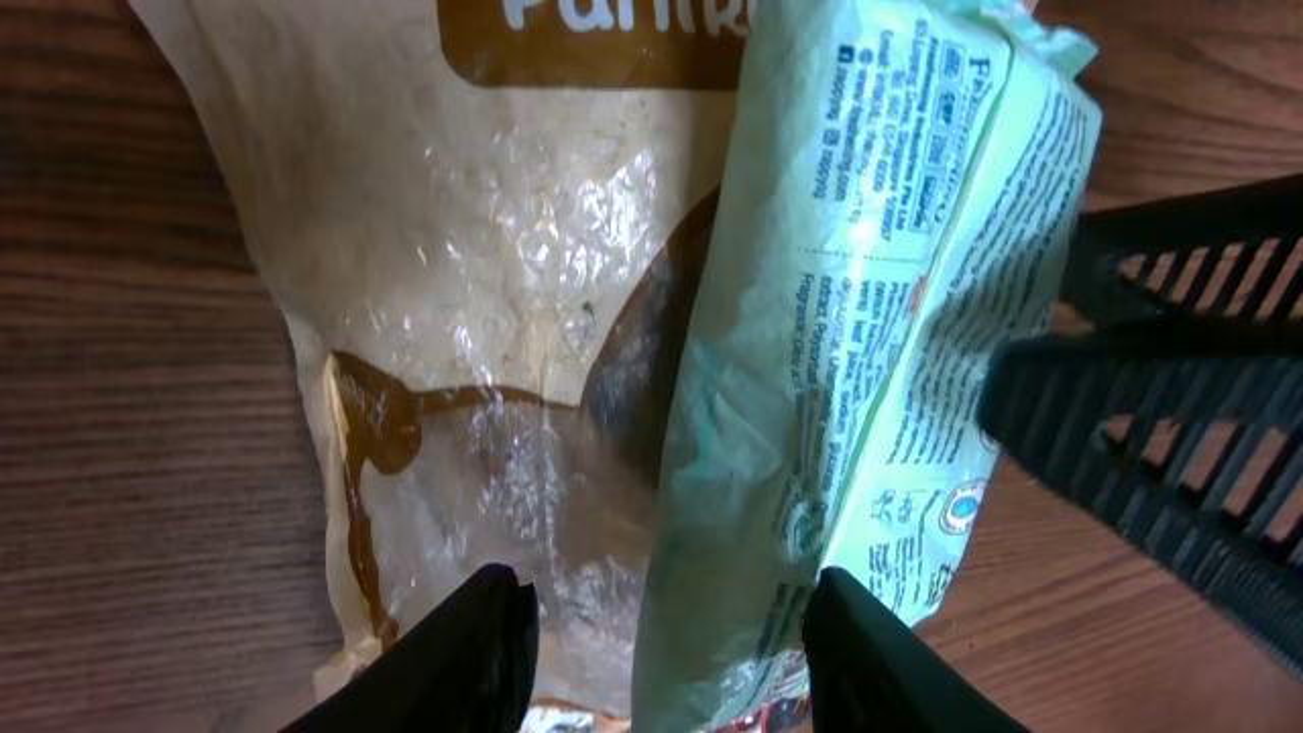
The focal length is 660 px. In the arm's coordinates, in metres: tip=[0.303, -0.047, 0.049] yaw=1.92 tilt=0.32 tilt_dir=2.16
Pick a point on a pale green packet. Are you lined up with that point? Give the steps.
Pale green packet: at (911, 145)
Spot straight below the gripper: (577, 448)
Offset right in the image: about 0.038 m
Offset up in the image: about 0.062 m
Image right, in the arm's axes = (cos(yaw), sin(yaw)) = (cos(1.92), sin(1.92)) = (-0.342, 0.940)
Image up, in the arm's axes = (-sin(yaw), cos(yaw)) = (-0.940, -0.342)
Move = offset right * image right + offset up * image up = 0.038 * (-0.342, 0.940) + 0.062 * (-0.940, -0.342) = (-0.071, 0.015) m
New position = tip + move = (0.303, -0.047) + (-0.071, 0.015) = (0.232, -0.032) m
Length of the move = sqrt((-0.071)^2 + 0.015^2) = 0.073 m
Lined up (within 0.02 m)? 0.073 >= 0.02, so no
